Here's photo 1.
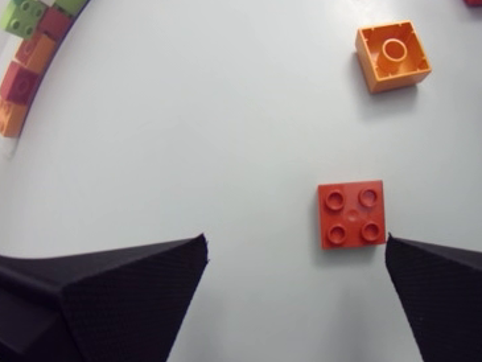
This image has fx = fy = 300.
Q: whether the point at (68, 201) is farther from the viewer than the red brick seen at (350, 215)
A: Yes.
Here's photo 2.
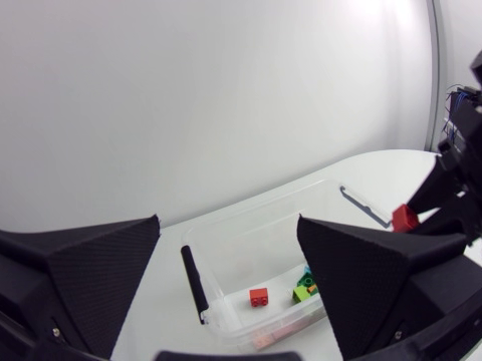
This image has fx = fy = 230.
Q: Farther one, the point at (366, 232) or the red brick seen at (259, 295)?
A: red brick seen at (259, 295)
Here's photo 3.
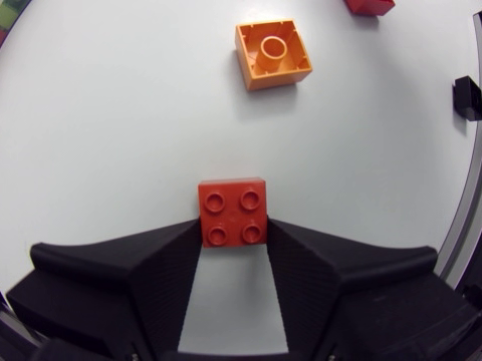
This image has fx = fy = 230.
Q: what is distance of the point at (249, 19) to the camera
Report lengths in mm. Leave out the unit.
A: 114
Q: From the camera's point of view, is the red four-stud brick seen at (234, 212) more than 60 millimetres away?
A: Yes.
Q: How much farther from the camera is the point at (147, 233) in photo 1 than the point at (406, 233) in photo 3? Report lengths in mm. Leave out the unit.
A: 47
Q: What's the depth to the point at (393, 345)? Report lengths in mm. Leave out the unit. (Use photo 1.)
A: 142
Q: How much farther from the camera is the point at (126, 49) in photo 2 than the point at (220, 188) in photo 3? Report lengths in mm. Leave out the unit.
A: 277
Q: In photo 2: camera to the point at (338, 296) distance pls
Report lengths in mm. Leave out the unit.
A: 77
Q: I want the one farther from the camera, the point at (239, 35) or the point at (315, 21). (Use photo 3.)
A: point at (315, 21)
